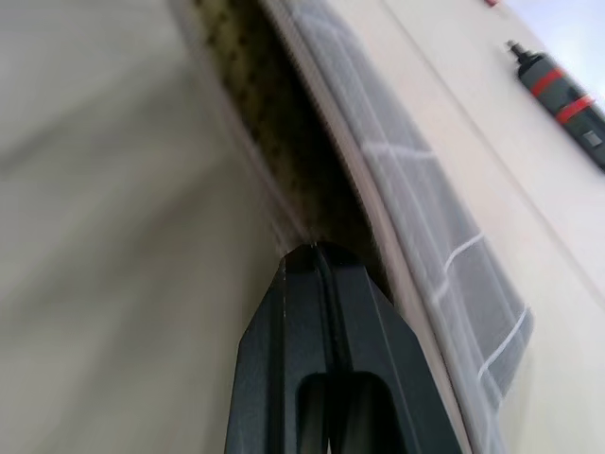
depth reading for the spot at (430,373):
6.0 cm
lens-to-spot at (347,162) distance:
8.0 cm
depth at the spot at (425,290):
8.1 cm
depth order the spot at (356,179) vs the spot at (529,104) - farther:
the spot at (529,104)
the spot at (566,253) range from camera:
28.5 cm
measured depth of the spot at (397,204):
8.1 cm
